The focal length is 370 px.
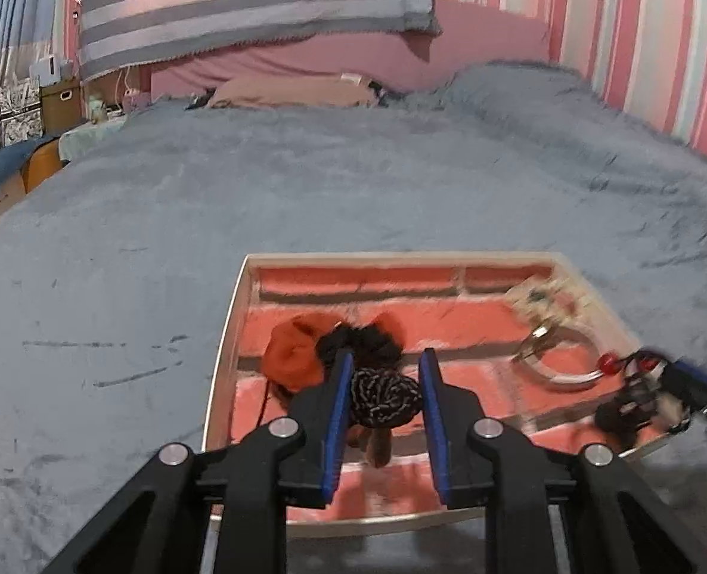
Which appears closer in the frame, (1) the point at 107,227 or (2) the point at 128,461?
(2) the point at 128,461

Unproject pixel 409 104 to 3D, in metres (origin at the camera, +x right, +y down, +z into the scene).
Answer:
(0.222, -0.748, 1.359)

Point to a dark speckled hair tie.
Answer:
(383, 398)

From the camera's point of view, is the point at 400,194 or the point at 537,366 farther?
the point at 400,194

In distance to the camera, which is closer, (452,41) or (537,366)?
(537,366)

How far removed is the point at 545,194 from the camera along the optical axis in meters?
0.610

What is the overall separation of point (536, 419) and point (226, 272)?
1.045ft

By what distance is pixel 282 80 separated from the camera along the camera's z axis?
133.9 centimetres

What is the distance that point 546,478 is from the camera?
0.203 feet

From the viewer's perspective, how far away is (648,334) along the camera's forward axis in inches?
11.89

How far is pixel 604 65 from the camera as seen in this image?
3.694 ft

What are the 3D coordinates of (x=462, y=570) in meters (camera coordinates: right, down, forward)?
(0.054, 0.157, 0.150)

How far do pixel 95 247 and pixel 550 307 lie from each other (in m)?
0.538

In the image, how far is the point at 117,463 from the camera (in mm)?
186

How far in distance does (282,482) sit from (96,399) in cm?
24.9

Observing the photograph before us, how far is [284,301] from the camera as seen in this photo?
33.6cm

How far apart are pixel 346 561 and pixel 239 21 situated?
1.762m

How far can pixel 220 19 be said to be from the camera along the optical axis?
121.7 cm
